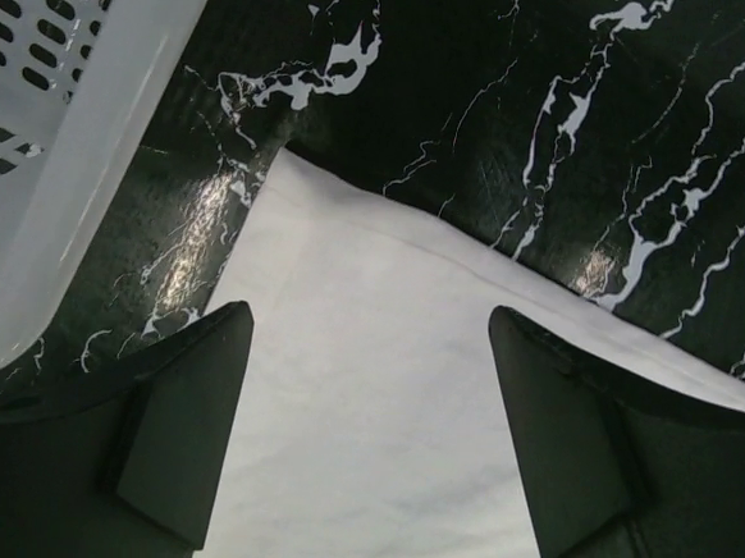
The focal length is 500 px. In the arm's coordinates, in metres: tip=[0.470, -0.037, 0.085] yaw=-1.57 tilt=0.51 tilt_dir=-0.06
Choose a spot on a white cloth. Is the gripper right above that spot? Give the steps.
White cloth: at (370, 449)
Spot straight below the gripper: (367, 244)
Offset right in the image ≈ 0.002 m
Offset up in the image ≈ -0.113 m
Image right, in the arm's axes = (cos(yaw), sin(yaw)) = (cos(-1.57), sin(-1.57)) = (0.001, -1.000)
Image up, in the arm's axes = (-sin(yaw), cos(yaw)) = (1.000, 0.001)
Move = offset right × image right + offset up × image up = 0.002 × (0.001, -1.000) + (-0.113) × (1.000, 0.001) = (-0.113, -0.002) m
New position = tip + move = (0.470, -0.037) + (-0.113, -0.002) = (0.357, -0.039) m
Length of the move = √((-0.113)² + (-0.002)²) = 0.113 m
Lined up (within 0.02 m)? 0.113 ≥ 0.02, so no
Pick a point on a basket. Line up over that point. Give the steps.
Basket: at (77, 27)
Spot straight below the gripper: (367, 244)
Offset right in the image ≈ -0.105 m
Offset up in the image ≈ 0.084 m
Image right, in the arm's axes = (cos(yaw), sin(yaw)) = (cos(-1.57), sin(-1.57)) = (0.001, -1.000)
Image up, in the arm's axes = (-sin(yaw), cos(yaw)) = (1.000, 0.001)
Move = offset right × image right + offset up × image up = -0.105 × (0.001, -1.000) + 0.084 × (1.000, 0.001) = (0.084, 0.105) m
New position = tip + move = (0.470, -0.037) + (0.084, 0.105) = (0.554, 0.068) m
Length of the move = √(0.084² + 0.105²) = 0.134 m
Lined up before the move (within 0.02 m)? 0.134 ≥ 0.02, so no
